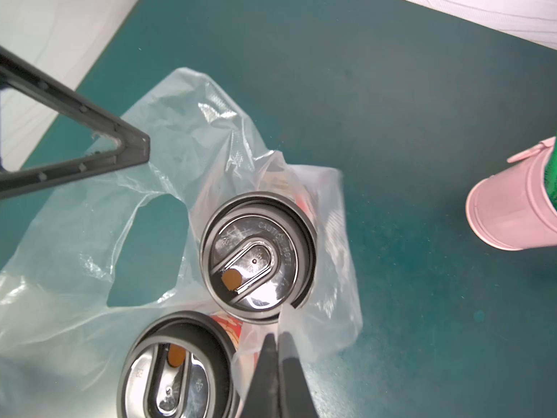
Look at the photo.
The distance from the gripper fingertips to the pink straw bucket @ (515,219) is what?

about 0.318 meters

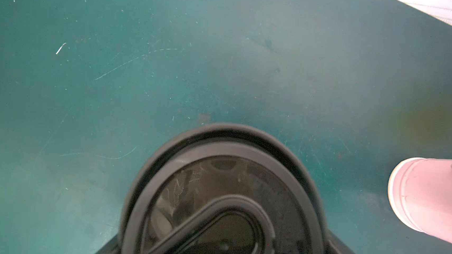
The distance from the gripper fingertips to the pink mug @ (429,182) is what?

about 0.264 meters

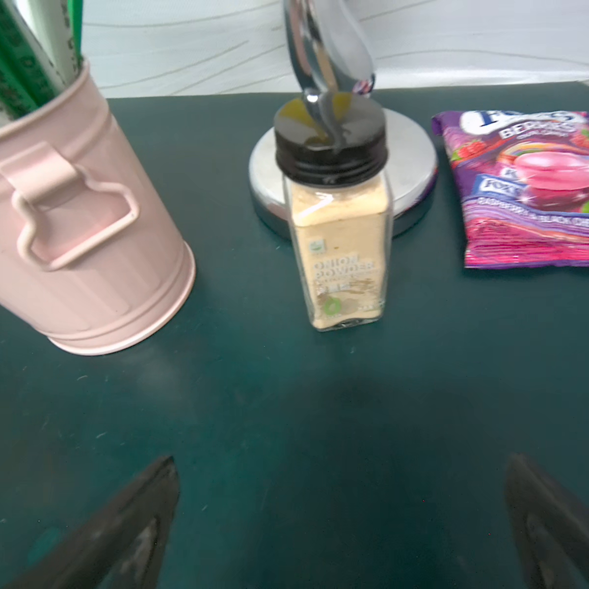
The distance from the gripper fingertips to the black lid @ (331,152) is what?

about 0.107 meters

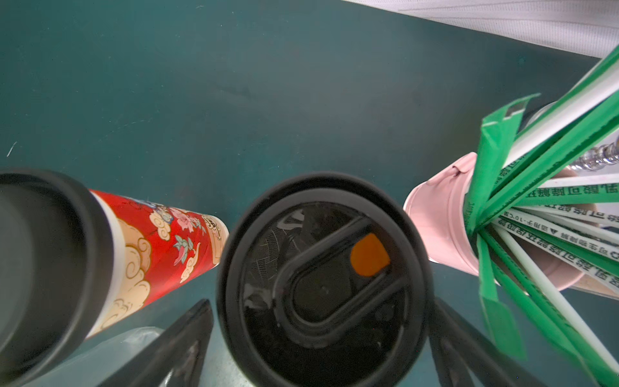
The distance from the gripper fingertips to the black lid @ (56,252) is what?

about 0.109 meters

